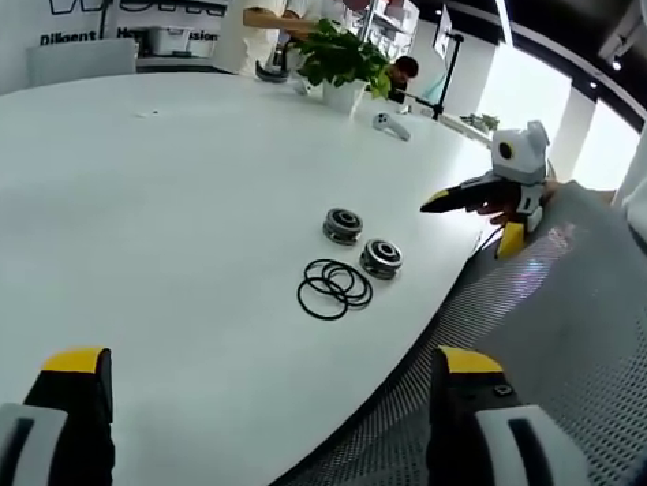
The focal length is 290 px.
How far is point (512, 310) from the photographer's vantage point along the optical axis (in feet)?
0.795

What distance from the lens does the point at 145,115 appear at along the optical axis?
1.470 feet

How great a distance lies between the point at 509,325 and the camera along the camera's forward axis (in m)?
0.230

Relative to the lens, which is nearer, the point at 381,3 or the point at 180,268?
the point at 180,268

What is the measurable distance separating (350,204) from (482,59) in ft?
19.293

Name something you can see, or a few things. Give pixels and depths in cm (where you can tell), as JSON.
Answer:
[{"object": "rings", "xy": [335, 286]}, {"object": "potted plant", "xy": [337, 60], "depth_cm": 80.2}]

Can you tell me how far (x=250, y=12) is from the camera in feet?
2.987

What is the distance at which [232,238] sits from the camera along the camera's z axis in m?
0.256

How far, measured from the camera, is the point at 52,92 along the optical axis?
1.573 feet

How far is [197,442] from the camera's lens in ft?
0.383

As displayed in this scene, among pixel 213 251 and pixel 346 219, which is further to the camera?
pixel 346 219

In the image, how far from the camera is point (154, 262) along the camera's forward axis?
0.202 metres

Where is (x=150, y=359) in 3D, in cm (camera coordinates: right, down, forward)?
(-10.2, 7.5, 14.3)

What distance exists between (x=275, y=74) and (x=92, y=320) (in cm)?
125.8

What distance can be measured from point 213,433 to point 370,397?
0.105m

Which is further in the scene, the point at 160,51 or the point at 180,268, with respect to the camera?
the point at 160,51

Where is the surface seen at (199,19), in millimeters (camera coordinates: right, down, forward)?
(-1111, -2151, 1964)

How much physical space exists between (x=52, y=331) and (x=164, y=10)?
2.920 meters
